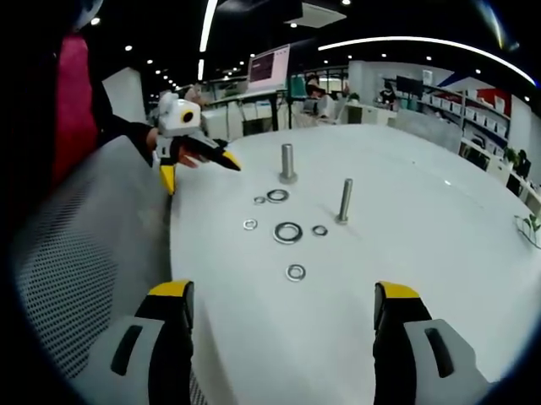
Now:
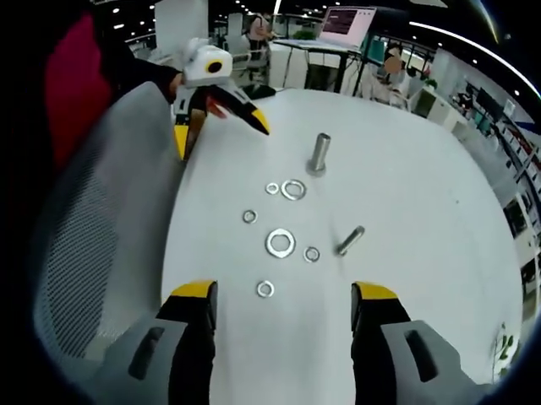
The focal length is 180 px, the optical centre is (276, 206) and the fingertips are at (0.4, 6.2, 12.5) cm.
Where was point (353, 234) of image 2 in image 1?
[344, 190]
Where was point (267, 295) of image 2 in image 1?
[299, 278]
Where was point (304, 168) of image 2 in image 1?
[279, 180]
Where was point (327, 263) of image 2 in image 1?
[336, 233]
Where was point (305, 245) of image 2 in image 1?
[309, 226]
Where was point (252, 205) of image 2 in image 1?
[248, 216]
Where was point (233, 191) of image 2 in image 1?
[226, 211]
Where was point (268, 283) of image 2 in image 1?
[294, 265]
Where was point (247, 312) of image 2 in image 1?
[282, 299]
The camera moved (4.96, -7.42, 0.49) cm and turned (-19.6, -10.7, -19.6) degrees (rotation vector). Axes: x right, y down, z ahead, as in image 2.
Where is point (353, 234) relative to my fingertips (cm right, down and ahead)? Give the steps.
Match in image 1: (344, 190)
Lens distortion: small
Corrected for the turn = (344, 190) rotated by (19.6, 10.7, 19.6) degrees = (406, 155)
Disparity in y = 155 − 234 = -79 px
Pixels from centre = 155 − 206 = -51 px
Depth = (focal length × move down − pixels from centre × move ahead) / disparity = (180 × (-7.42) − (-51) × 0.49) / (-79) = (-1335.6 − (-24.99)) / (-79) = -1310.61 / (-79) = 16.6 cm
Right of the camera ≈ 7.7 cm
Down from the camera ≈ 2.8 cm
Offset = (right, down, depth) − fingertips = (7.7, 2.8, 16.6) − (0.4, 6.2, 12.5) = (7.3, -3.4, 4.1) cm
Between the fingers? no
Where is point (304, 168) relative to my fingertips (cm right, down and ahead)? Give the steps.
Match in image 1: (279, 180)
Lens distortion: small
Corrected for the turn = (279, 180) rotated by (19.6, 10.7, 19.6) degrees = (337, 120)
Disparity in y = 120 − 168 = -48 px
Pixels from centre = 120 − 206 = -86 px
Depth = (focal length × move down − pixels from centre × move ahead) / disparity = (180 × (-7.42) − (-86) × 0.49) / (-48) = (-1335.6 − (-42.14)) / (-48) = -1293.46 / (-48) = 26.9 cm
Right of the camera ≈ 4.3 cm
Down from the camera ≈ -5.9 cm
Offset = (right, down, depth) − fingertips = (4.3, -5.9, 26.9) − (0.4, 6.2, 12.5) = (3.9, -12.1, 14.4) cm
Between the fingers? no
